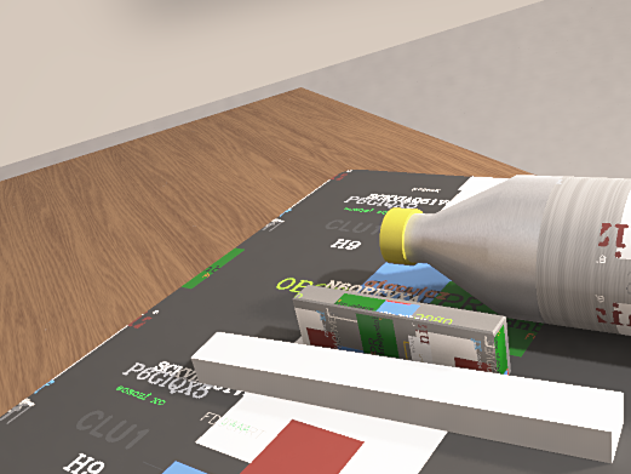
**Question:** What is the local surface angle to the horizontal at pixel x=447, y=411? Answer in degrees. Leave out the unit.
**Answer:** 90

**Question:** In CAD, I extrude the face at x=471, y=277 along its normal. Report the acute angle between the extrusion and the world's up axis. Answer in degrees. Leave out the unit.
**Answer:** 87

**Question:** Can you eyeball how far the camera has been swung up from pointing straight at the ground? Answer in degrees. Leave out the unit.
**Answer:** 65

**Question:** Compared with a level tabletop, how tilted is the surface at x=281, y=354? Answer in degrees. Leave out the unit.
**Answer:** 0

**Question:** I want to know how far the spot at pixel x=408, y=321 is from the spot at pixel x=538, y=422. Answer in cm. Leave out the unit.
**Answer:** 8

